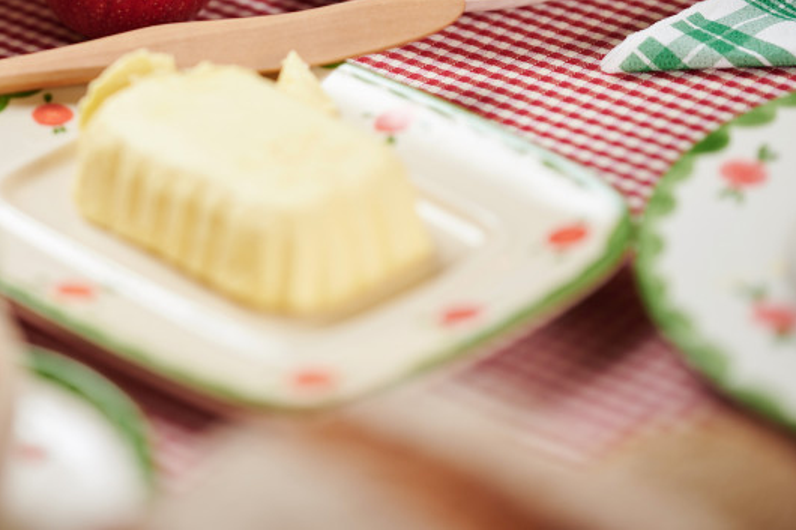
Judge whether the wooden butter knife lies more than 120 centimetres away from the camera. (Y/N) N
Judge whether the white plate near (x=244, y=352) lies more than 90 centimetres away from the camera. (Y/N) N
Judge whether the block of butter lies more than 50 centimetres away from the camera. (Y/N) Y
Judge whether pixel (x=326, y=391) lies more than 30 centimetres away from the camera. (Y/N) Y
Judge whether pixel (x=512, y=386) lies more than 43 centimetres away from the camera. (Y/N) Y
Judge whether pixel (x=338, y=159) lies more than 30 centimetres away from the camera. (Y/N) Y
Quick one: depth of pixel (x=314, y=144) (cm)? 64.7
